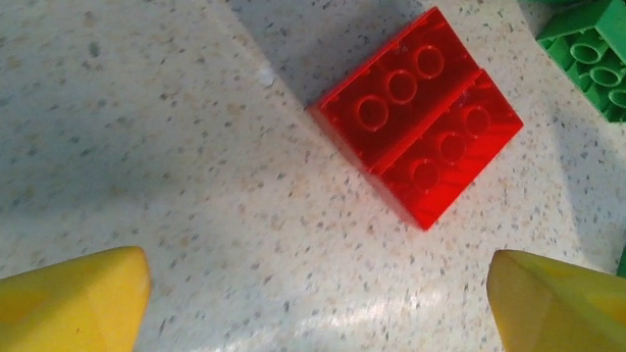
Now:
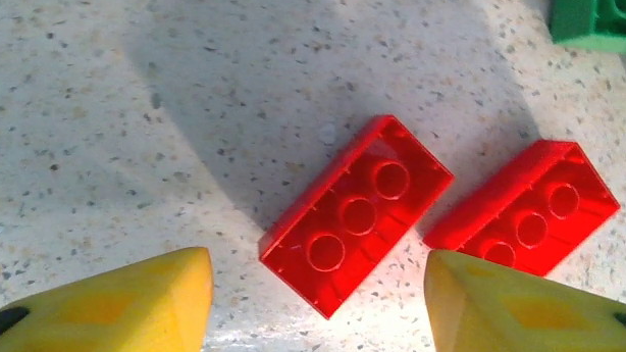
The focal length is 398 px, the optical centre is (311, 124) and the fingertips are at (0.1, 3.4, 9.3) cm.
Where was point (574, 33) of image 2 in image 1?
out of view
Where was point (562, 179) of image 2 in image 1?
[474, 103]
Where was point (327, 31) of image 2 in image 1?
out of view
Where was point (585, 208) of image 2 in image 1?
[495, 128]
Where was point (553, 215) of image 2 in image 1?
[469, 135]
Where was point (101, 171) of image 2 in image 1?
[41, 120]
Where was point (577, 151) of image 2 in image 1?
[485, 77]
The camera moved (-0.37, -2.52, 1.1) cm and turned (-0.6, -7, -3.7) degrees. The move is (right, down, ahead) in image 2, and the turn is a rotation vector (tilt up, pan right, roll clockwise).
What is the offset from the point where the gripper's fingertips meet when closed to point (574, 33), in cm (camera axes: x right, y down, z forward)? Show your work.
In image 1: out of view, so can't triangulate
Depth by eye ~ 14.7 cm
Right of the camera = (x - centre x) * depth / focal length = (574 - 311) * 14.7 / 398 = 9.7 cm
Down from the camera = (y - centre y) * depth / focal length = (33 - 124) * 14.7 / 398 = -3.4 cm
Offset = (right, down, depth) - fingertips = (9.7, -3.4, 14.7) - (0.1, 3.4, 9.3) = (9.6, -6.8, 5.4) cm
Between the fingers? no
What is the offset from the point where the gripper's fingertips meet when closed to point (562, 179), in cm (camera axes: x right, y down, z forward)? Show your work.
In image 1: (474, 103)
Lens distortion: small
Corrected for the turn = (474, 103) rotated by (0.6, 7, 3.7) degrees = (535, 110)
Parallax in y = 110 - 179 = -69 px
Pixels from centre = 110 - 124 = -14 px
Depth = (focal length * move down - pixels from centre * move ahead) / parallax = (398 * (-2.52) - (-14) * 1.1) / (-69) = (-1002.96 - (-15.4)) / (-69) = -987.56 / (-69) = 14.3 cm
Right of the camera = (x - centre x) * depth / focal length = (562 - 311) * 14.3 / 398 = 9.0 cm
Down from the camera = (y - centre y) * depth / focal length = (179 - 124) * 14.3 / 398 = 2.0 cm
Offset = (right, down, depth) - fingertips = (9.0, 2.0, 14.3) - (0.1, 3.4, 9.3) = (8.9, -1.4, 5.0) cm
Between the fingers? no
